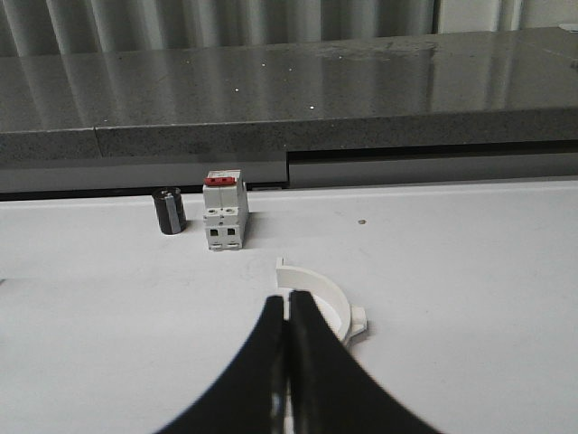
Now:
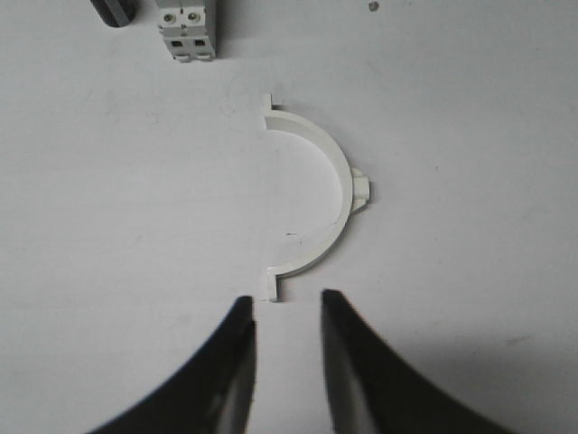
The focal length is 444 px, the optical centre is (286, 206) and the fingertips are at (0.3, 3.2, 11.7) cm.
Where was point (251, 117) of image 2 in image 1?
[265, 280]
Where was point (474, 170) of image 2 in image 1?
[460, 312]
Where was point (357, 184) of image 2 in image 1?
[355, 311]
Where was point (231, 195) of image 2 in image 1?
[242, 329]
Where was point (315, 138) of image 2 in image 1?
[318, 286]
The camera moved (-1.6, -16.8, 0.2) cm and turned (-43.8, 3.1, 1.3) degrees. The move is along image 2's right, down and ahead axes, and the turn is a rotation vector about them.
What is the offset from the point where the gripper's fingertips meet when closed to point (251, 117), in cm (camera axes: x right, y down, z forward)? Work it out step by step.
Match in image 1: (265, 280)
Lens distortion: small
Corrected for the turn = (265, 280) rotated by (43.8, -3.1, -1.3) degrees = (230, -97)
Disparity in y = -97 − 117 = -214 px
Pixels from centre = -97 − 206 = -303 px
Depth = (focal length × move down − pixels from centre × move ahead) ÷ disparity = (444 × (-16.8) − (-303) × 0.2) ÷ (-214) = (-7459.2 − (-60.6)) ÷ (-214) = -7398.6 ÷ (-214) = 34.6 cm
Right of the camera = (x − centre x) × depth ÷ focal length = (251 − 286) × 34.6 ÷ 444 = -2.7 cm
Down from the camera = (y − centre y) × depth ÷ focal length = (117 − 206) × 34.6 ÷ 444 = -6.9 cm
Offset = (right, down, depth) − fingertips = (-2.7, -6.9, 34.6) − (0.3, 3.2, 11.7) = (-3.0, -10.1, 22.9) cm
If I closed now, would that point be between the fingertips? no
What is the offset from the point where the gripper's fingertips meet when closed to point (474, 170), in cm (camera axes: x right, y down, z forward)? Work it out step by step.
Match in image 1: (460, 312)
Lens distortion: small
Corrected for the turn = (460, 312) rotated by (43.8, -3.1, -1.3) degrees = (451, -57)
Disparity in y = -57 − 170 = -227 px
Pixels from centre = -57 − 206 = -263 px
Depth = (focal length × move down − pixels from centre × move ahead) ÷ disparity = (444 × (-16.8) − (-263) × 0.2) ÷ (-227) = (-7459.2 − (-52.6)) ÷ (-227) = -7406.6 ÷ (-227) = 32.6 cm
Right of the camera = (x − centre x) × depth ÷ focal length = (474 − 286) × 32.6 ÷ 444 = 13.8 cm
Down from the camera = (y − centre y) × depth ÷ focal length = (170 − 206) × 32.6 ÷ 444 = -2.6 cm
Offset = (right, down, depth) − fingertips = (13.8, -2.6, 32.6) − (0.3, 3.2, 11.7) = (13.5, -5.8, 20.9) cm
If I closed now, would that point be between the fingertips? no
